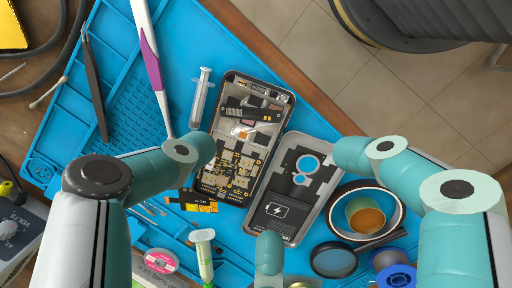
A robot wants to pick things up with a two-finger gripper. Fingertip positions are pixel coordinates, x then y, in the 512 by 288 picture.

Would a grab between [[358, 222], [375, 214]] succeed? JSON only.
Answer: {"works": false, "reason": "too_narrow"}

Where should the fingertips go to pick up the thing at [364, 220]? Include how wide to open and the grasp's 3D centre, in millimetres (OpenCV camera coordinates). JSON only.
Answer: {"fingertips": [[337, 220], [390, 204]], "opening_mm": 61, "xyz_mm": [123, 79, 272]}

